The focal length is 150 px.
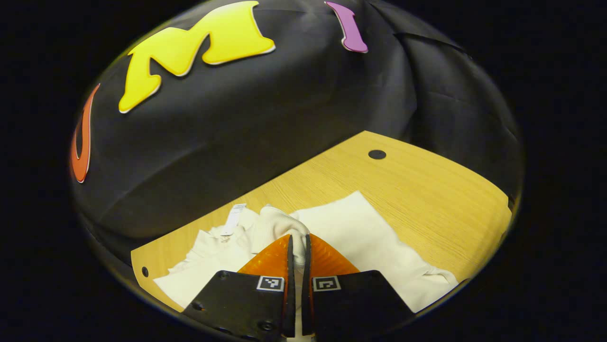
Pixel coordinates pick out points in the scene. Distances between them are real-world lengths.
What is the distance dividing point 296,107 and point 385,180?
0.949 ft

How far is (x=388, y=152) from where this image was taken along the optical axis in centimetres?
39.8

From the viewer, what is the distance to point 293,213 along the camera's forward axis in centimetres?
29.7

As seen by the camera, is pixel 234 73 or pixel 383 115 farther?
pixel 383 115

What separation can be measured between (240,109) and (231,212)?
282 millimetres

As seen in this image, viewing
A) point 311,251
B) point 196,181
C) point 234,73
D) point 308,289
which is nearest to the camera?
point 308,289

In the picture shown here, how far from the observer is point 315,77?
1.025ft

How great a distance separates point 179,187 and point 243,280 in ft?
1.137

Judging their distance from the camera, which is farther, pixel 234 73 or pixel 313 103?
pixel 313 103

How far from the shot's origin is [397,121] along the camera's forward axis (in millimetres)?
584

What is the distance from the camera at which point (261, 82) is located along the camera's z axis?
26.3cm

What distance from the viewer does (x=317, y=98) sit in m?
0.351

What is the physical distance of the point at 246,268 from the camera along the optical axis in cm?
7.5

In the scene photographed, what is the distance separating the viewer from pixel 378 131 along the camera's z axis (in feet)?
1.835

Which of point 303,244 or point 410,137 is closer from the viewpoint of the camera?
point 303,244

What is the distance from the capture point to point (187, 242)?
272 millimetres

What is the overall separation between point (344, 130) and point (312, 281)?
48.4 centimetres

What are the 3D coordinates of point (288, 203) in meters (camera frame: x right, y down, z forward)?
(-0.029, 0.071, 0.329)

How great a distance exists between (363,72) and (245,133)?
0.438 meters

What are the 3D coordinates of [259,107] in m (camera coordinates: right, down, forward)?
(-0.093, -0.167, 0.295)

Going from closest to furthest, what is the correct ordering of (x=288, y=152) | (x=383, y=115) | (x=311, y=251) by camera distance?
(x=311, y=251), (x=288, y=152), (x=383, y=115)

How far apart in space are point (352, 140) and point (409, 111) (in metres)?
0.412

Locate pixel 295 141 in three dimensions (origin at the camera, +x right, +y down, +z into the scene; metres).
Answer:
(-0.016, -0.100, 0.390)
